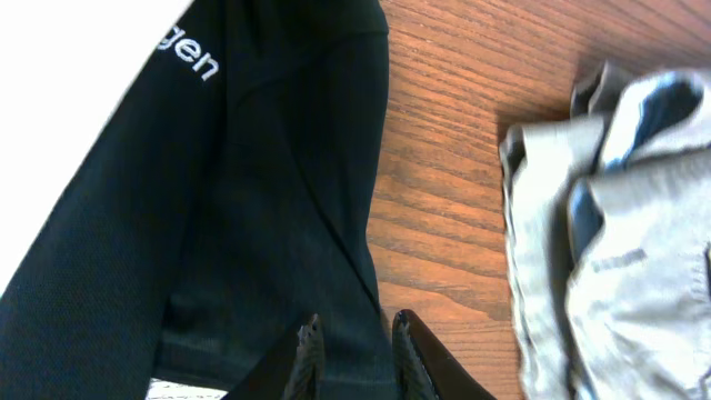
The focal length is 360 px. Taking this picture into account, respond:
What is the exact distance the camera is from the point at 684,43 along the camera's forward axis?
0.808 feet

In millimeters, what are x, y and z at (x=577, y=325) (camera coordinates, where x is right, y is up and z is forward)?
(127, -73, 208)

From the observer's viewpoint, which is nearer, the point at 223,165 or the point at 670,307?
the point at 223,165

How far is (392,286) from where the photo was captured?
0.178m

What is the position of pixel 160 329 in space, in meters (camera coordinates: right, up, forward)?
(-0.072, -0.046, 0.129)

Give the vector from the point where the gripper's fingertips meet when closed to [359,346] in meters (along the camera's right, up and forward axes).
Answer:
(0.001, -0.029, 0.059)

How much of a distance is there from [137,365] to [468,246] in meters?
0.156

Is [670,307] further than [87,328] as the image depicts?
Yes

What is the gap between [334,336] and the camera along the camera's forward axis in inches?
5.92

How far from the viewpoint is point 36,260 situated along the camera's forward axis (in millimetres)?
115

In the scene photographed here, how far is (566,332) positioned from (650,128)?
0.413ft

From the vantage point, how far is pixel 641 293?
21.4 centimetres

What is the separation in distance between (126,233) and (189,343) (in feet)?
0.153

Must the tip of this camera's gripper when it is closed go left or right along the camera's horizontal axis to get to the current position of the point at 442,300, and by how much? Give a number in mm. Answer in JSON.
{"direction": "right", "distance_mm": 45}

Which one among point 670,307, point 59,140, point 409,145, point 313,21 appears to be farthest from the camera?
point 670,307

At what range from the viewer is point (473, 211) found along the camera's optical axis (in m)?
0.193

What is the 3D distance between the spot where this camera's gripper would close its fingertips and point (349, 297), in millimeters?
57

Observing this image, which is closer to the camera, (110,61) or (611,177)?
(110,61)

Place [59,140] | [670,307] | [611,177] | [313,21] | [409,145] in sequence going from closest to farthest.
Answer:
1. [59,140]
2. [313,21]
3. [409,145]
4. [611,177]
5. [670,307]

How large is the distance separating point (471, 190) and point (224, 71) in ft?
0.430

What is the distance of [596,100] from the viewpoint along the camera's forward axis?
0.205 metres

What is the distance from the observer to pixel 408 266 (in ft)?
0.593

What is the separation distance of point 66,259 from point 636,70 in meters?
0.315

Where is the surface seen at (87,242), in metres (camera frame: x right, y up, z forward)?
(-0.090, -0.014, 0.118)

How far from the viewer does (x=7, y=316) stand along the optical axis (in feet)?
0.371

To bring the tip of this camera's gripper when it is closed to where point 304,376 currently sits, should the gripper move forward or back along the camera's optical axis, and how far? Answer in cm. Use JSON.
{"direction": "back", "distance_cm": 2.3}

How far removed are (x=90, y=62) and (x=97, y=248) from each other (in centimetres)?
6.2
